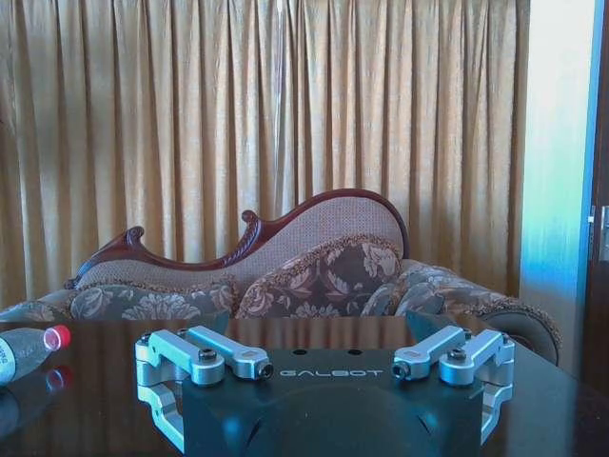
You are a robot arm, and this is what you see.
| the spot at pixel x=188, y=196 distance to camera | 2.35 m |
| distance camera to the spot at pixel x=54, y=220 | 2.33 m |
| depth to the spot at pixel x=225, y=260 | 1.88 m |
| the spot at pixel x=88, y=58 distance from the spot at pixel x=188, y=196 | 1.03 m |
